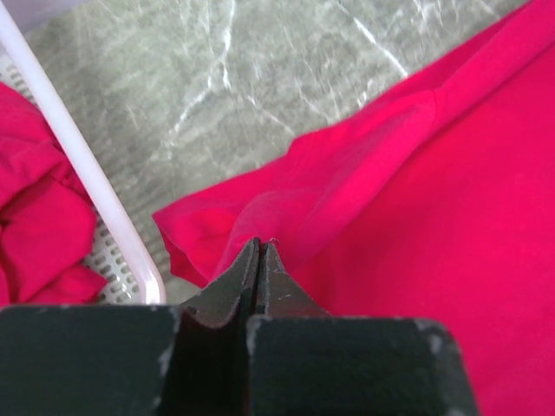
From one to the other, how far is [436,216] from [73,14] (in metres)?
0.404

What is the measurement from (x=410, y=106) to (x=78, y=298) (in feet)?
1.018

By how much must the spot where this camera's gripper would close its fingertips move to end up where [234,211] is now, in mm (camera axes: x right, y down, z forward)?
(-29, -17, 132)

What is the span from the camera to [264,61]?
32.7 centimetres

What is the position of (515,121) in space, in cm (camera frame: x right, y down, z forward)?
(22.2, -8.2, 31.1)

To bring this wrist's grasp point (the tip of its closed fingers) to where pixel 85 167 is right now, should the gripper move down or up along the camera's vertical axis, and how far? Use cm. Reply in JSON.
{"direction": "up", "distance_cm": 4.4}

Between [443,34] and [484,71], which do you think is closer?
[484,71]

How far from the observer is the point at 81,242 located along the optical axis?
0.269 meters

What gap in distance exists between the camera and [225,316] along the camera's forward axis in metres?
0.071

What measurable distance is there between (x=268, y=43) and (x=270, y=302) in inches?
12.17

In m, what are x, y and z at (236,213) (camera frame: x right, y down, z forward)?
(-0.033, 0.003, 0.280)

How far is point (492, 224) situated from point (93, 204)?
0.347 m

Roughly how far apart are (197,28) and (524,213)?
1.158 feet

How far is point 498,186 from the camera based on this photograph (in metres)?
0.304

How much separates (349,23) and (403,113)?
0.121 meters

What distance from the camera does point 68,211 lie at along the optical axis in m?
0.271

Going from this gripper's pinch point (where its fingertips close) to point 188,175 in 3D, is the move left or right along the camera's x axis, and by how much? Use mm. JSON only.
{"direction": "left", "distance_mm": 74}

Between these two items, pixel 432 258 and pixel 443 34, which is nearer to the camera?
pixel 432 258

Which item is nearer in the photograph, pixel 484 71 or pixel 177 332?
pixel 177 332

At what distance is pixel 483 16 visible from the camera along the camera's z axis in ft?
1.080

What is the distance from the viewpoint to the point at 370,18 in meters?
0.331

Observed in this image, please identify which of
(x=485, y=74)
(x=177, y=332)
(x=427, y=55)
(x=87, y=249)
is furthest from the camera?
(x=427, y=55)

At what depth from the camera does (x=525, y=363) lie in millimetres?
275

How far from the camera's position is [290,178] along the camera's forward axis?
0.293 m

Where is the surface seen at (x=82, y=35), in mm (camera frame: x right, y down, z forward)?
(-193, -175, 334)

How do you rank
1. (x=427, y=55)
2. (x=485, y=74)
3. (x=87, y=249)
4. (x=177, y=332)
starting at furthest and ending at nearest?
(x=427, y=55)
(x=485, y=74)
(x=87, y=249)
(x=177, y=332)

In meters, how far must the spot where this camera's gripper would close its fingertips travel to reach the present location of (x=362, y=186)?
0.135
